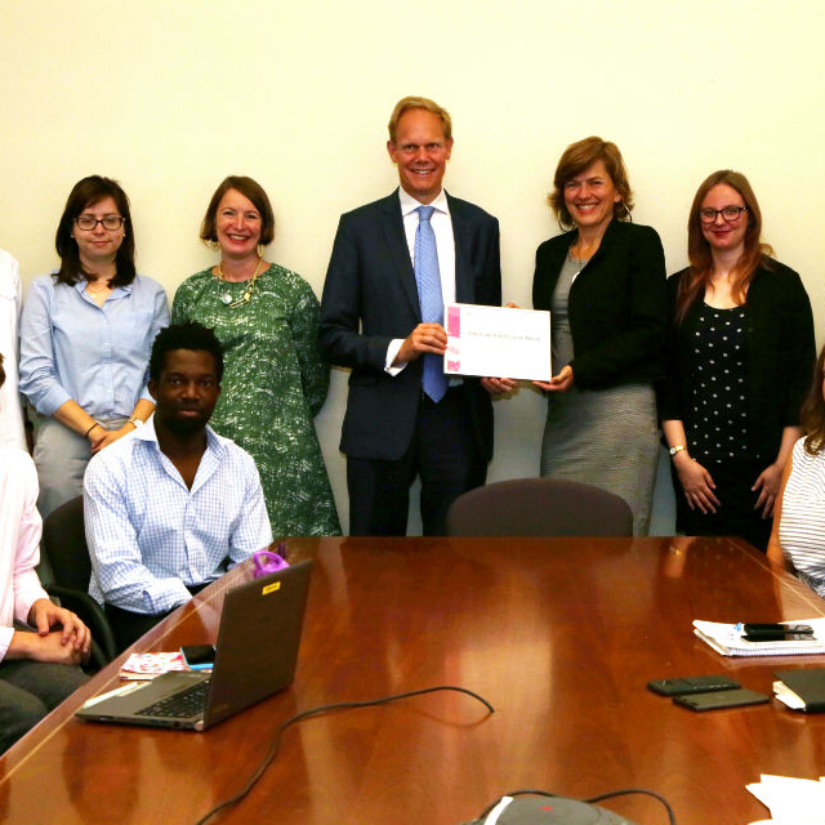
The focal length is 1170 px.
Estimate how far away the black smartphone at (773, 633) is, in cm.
227.7
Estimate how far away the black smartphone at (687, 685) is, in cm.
202.8
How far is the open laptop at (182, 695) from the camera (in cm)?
191.4
